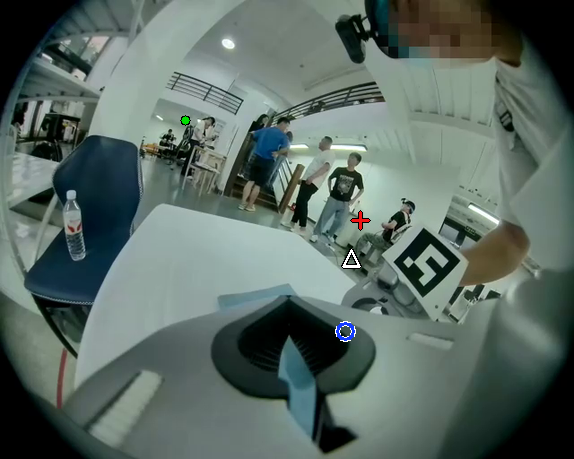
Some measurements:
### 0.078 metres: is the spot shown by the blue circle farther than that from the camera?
no

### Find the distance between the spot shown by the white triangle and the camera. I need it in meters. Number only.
2.31

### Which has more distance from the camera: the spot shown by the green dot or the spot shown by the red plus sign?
spot shown by the green dot

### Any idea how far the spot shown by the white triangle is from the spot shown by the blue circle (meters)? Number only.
2.57

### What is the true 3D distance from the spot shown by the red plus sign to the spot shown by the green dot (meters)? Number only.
6.37

